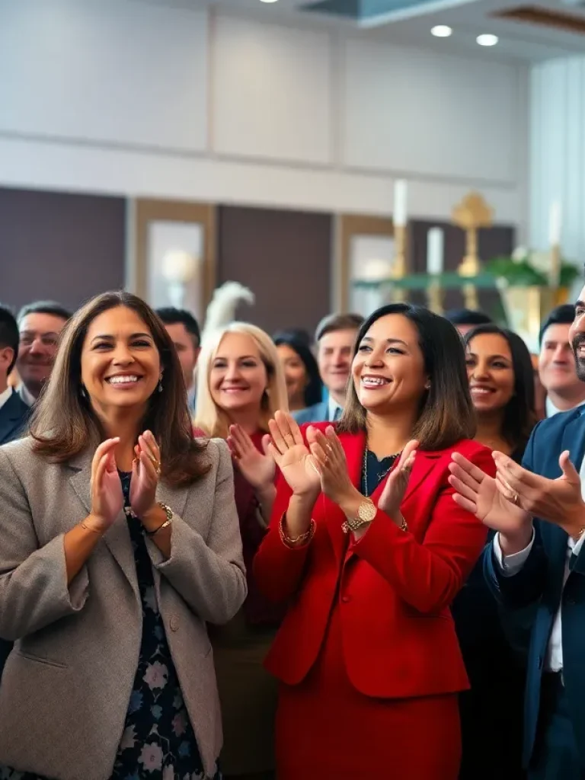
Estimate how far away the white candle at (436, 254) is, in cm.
928.9
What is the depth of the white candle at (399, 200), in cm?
935.9
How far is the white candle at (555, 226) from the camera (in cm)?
863.3
